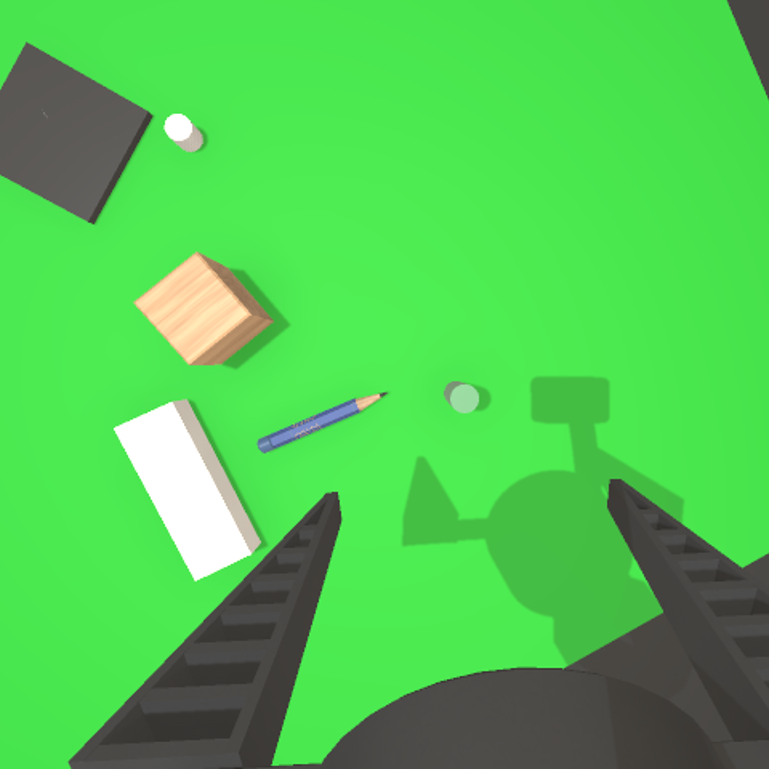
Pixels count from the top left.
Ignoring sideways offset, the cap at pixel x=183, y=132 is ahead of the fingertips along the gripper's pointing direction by 161 mm.
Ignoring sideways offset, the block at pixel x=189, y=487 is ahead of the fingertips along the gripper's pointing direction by 89 mm.
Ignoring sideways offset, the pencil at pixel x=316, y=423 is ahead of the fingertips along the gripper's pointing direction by 114 mm.
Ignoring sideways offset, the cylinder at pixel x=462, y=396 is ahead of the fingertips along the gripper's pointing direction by 87 mm.
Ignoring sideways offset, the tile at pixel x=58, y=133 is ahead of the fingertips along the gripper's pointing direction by 166 mm.
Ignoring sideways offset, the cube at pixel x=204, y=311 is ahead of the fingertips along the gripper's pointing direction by 100 mm.
